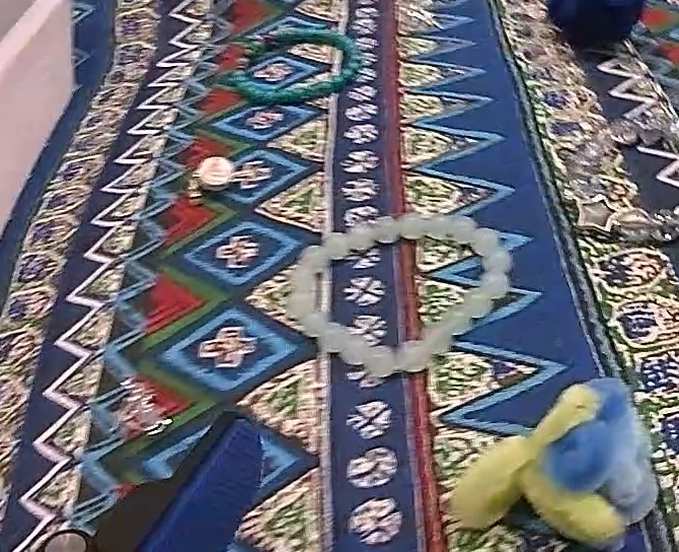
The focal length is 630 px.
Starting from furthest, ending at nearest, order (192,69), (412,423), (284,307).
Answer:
(192,69) > (284,307) > (412,423)

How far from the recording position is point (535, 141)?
213mm

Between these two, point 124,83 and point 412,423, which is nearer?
point 412,423

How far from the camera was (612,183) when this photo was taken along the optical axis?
193 millimetres

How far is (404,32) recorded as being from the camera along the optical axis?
280mm

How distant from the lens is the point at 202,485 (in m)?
0.092

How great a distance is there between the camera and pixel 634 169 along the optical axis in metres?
0.196

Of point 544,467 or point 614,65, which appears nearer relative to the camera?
point 544,467

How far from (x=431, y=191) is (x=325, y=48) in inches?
4.56

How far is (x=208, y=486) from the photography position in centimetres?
9.4

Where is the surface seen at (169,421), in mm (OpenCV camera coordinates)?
(-49, 40, 168)

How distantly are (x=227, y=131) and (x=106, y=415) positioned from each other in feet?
0.415

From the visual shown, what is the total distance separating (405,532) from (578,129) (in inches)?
6.15

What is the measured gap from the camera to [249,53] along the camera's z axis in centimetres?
28.1

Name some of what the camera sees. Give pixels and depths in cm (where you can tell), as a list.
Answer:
- clear crystal bracelet (655, 181)
- teal bracelet (296, 66)
- yellow-blue fuzzy scrunchie (564, 478): 11.0 cm
- blue scrunchie (595, 2): 22.4 cm
- pale bead bracelet (402, 291)

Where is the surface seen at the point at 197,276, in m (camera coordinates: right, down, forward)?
(-0.047, 0.000, 0.201)

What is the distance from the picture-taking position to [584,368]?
0.499 ft

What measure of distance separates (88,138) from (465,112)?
17.1 cm
